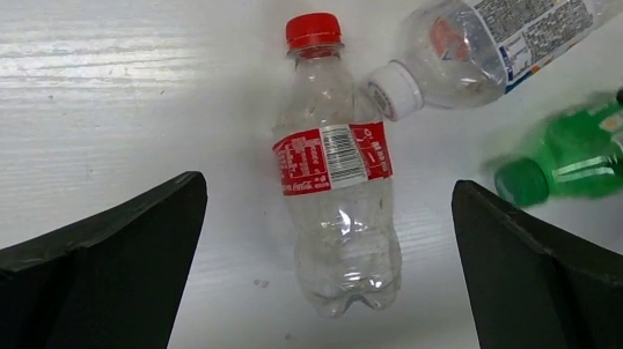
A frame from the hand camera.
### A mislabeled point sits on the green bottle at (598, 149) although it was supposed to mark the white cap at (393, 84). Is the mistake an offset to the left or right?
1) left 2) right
2

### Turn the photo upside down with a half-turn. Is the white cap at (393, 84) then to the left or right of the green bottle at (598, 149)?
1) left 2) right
2

